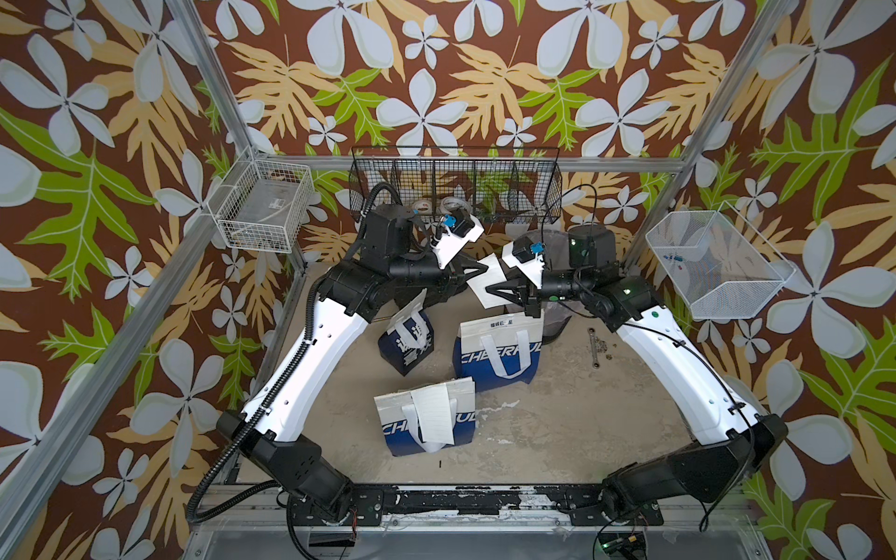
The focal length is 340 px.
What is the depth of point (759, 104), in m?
0.75
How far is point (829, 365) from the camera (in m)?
0.59
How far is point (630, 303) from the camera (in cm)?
49.4
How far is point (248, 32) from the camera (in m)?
0.73
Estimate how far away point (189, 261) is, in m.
0.69
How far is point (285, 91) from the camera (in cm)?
82.5
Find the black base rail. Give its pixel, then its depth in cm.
(586, 505), 75.8 cm
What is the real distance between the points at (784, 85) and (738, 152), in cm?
13.9
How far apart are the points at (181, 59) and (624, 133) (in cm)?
104.9
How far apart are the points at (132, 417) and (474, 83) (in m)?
0.96
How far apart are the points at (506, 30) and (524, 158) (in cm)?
30.2
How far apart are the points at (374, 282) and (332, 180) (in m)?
0.68
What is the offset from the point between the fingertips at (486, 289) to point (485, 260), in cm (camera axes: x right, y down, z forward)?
-0.8, -4.9, -5.6
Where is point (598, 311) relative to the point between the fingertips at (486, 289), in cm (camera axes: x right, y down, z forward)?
15.3, 3.8, -13.8
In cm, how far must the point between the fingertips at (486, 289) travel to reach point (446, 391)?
21.4
